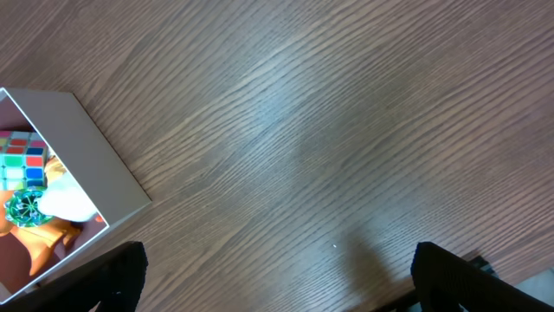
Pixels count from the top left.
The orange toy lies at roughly fourteen inches from the camera.
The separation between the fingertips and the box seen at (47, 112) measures fifteen inches.
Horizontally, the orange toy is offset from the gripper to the left.
